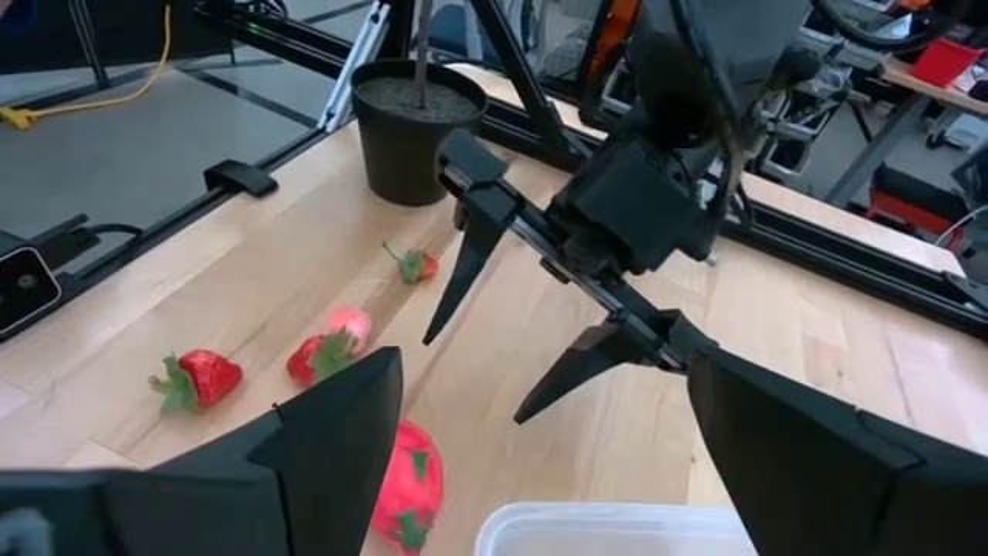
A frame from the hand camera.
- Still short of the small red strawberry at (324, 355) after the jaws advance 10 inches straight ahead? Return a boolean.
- False
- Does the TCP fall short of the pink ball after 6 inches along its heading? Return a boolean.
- True
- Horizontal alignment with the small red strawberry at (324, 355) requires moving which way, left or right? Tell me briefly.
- My answer: left.
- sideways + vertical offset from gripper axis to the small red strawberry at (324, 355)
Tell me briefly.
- It's 4.5 inches to the left and 3.6 inches down.
